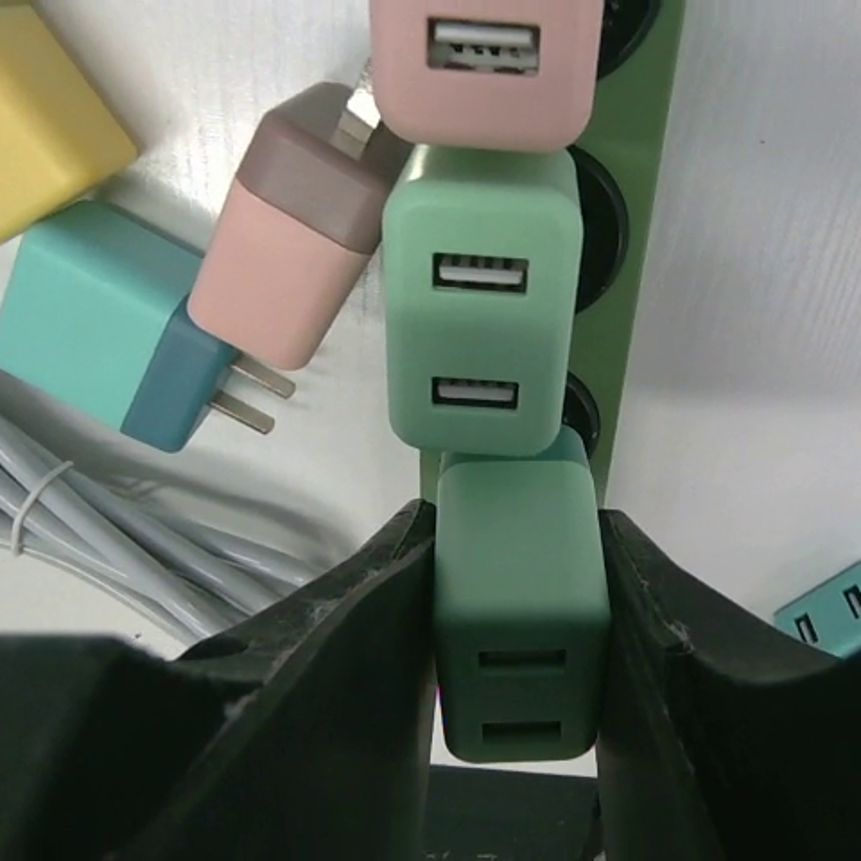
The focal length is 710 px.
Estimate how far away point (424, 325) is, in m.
0.096
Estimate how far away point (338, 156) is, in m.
0.119
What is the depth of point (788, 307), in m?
0.175
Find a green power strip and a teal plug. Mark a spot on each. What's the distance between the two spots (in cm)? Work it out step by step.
Green power strip: pixel (623, 135), depth ≈ 12.8 cm
Teal plug: pixel (483, 234), depth ≈ 8.9 cm
Difference across the image ≈ 3.7 cm
Depth difference = 12.8 - 8.9 = 3.9 cm
Total distance = sqrt(difference across the image^2 + depth difference^2) = sqrt(3.7^2 + 3.9^2) = 5.4 cm
